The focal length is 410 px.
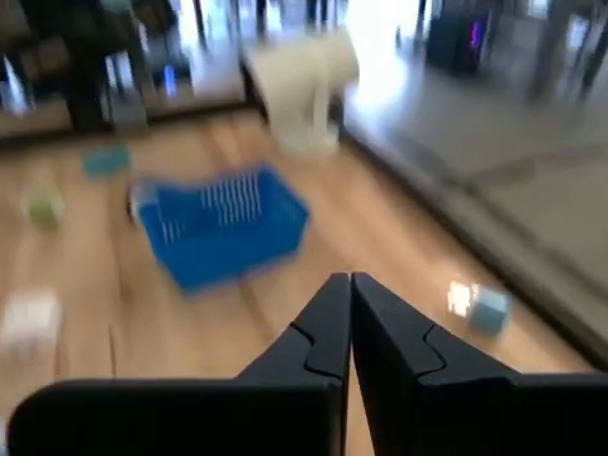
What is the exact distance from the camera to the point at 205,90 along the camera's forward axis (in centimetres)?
79.4

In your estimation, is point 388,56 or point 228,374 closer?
point 228,374

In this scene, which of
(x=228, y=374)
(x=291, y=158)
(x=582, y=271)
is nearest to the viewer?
(x=228, y=374)

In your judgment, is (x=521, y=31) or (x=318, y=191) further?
(x=521, y=31)

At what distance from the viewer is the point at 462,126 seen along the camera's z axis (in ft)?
8.43

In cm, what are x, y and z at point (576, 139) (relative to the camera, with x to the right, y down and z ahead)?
(164.2, -52.9, 239.5)

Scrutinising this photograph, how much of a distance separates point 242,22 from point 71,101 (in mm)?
2963

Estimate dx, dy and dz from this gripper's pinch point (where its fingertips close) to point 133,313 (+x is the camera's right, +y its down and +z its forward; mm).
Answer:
(-175, 63, 284)

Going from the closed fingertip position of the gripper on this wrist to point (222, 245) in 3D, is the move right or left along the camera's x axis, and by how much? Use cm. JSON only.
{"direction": "left", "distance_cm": 8.8}

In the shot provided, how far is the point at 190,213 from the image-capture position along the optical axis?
0.46m

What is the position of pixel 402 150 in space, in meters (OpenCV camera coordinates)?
(0.560, -0.444, 2.323)

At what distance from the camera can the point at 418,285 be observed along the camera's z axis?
417mm

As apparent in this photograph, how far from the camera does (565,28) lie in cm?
261.1

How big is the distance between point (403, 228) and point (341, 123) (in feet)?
0.88

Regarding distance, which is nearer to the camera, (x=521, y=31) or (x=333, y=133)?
(x=333, y=133)

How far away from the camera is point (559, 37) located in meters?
2.65

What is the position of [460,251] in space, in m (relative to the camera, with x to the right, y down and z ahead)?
(0.176, 0.026, 0.456)

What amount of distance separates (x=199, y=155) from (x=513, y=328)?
48.4cm

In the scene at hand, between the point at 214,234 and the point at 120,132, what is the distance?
1.066 feet

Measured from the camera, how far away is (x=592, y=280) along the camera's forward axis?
1.52m

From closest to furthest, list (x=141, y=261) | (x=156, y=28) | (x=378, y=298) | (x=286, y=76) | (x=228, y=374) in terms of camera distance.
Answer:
1. (x=378, y=298)
2. (x=228, y=374)
3. (x=141, y=261)
4. (x=156, y=28)
5. (x=286, y=76)

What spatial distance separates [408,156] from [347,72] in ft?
5.84

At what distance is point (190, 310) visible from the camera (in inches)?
15.54

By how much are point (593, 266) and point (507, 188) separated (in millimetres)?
575

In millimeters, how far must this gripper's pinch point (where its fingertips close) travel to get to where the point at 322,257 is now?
341

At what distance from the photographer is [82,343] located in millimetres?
367

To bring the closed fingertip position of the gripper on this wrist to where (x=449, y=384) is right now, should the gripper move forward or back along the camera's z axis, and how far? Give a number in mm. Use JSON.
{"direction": "back", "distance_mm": 61}
